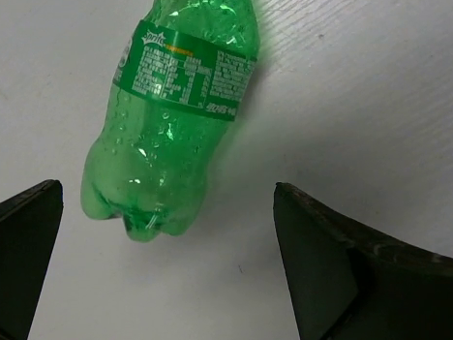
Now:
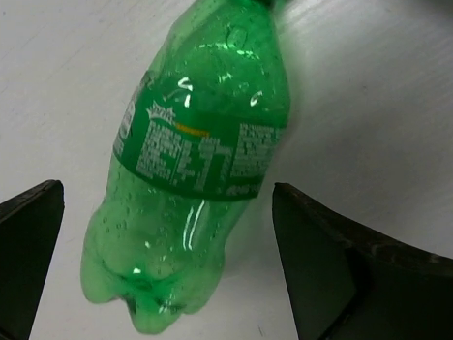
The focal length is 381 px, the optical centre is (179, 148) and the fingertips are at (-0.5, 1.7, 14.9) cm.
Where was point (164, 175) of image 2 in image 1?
[155, 90]
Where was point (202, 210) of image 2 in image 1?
[187, 123]
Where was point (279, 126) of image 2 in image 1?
[250, 58]
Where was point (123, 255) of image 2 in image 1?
[119, 170]
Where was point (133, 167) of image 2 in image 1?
[129, 87]
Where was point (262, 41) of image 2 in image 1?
out of view
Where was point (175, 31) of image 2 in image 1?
out of view
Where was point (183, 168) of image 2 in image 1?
[171, 83]
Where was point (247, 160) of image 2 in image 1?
[223, 82]
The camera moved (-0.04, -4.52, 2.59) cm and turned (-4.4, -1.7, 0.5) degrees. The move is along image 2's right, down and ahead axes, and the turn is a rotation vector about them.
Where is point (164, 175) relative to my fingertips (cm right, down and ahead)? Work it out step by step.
In image 1: (155, 90)
Lens distortion: small
Corrected for the turn = (155, 90) rotated by (4.4, 1.7, -0.5) degrees = (165, 60)
Parallax in y = 60 − 175 = -115 px
Pixels from centre = 60 − 148 = -88 px
Depth = (focal length × move down − pixels from centre × move ahead) / parallax = (381 × (-4.52) − (-88) × 2.59) / (-115) = (-1722.12 − (-227.92)) / (-115) = -1494.2 / (-115) = 13.0 cm
Right of the camera = (x − centre x) × depth / focal length = (164 − 179) × 13.0 / 381 = -0.5 cm
Down from the camera = (y − centre y) × depth / focal length = (175 − 148) × 13.0 / 381 = 0.9 cm
From the fingertips = (right, down, depth) − fingertips = (-0.5, 0.9, 13.0) − (-0.5, 1.7, 14.9) = (0.0, -0.8, -1.9) cm
Is that point where the fingertips would close? no
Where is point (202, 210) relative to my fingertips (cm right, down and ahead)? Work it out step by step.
In image 1: (187, 123)
Lens distortion: small
Corrected for the turn = (187, 123) rotated by (4.4, 1.7, -0.5) degrees = (198, 93)
Parallax in y = 93 − 210 = -117 px
Pixels from centre = 93 − 148 = -55 px
Depth = (focal length × move down − pixels from centre × move ahead) / parallax = (381 × (-4.52) − (-55) × 2.59) / (-117) = (-1722.12 − (-142.45)) / (-117) = -1579.67 / (-117) = 13.5 cm
Right of the camera = (x − centre x) × depth / focal length = (202 − 179) × 13.5 / 381 = 0.8 cm
Down from the camera = (y − centre y) × depth / focal length = (210 − 148) × 13.5 / 381 = 2.2 cm
From the fingertips = (right, down, depth) − fingertips = (0.8, 2.2, 13.5) − (-0.5, 1.7, 14.9) = (1.3, 0.5, -1.4) cm
Is that point where the fingertips would close? yes
